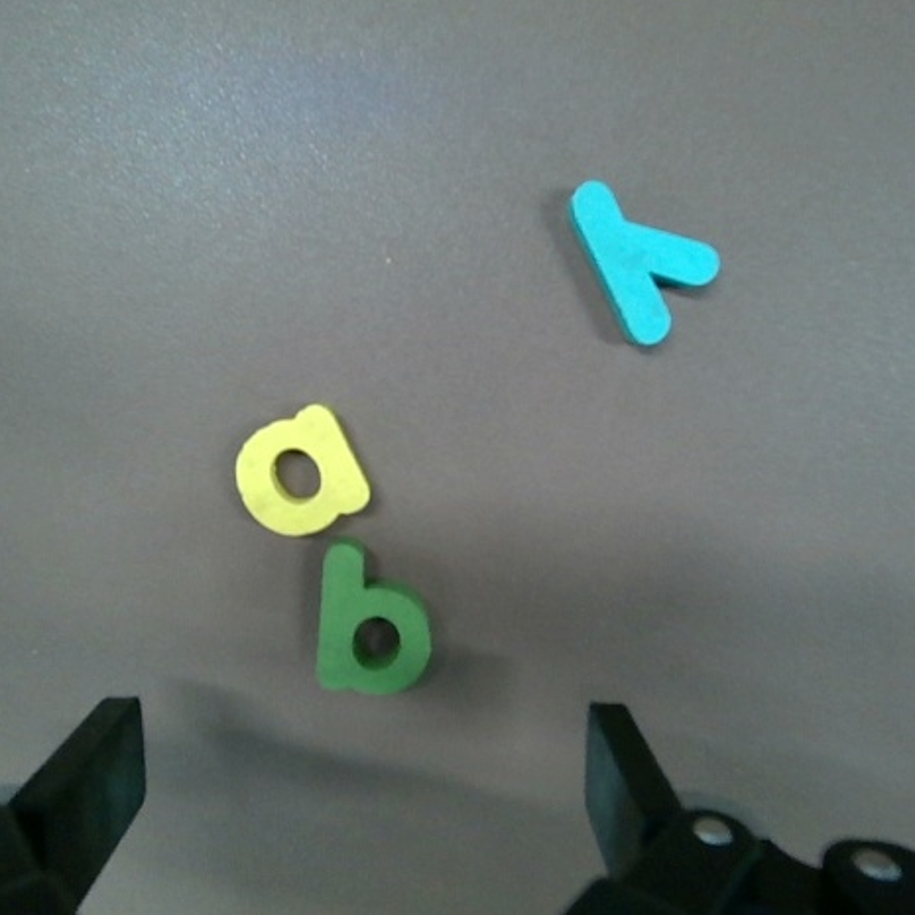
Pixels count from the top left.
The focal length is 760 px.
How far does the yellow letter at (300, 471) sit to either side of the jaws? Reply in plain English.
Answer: The left/right displacement of the yellow letter at (300, 471) relative to the tool tip is 0.016m left.
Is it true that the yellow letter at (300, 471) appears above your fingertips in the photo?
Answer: Yes.
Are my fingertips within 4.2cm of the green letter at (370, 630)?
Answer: yes
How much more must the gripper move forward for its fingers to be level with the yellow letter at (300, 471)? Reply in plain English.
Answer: The approach-axis offset between the TCP and the yellow letter at (300, 471) is 0.009m.
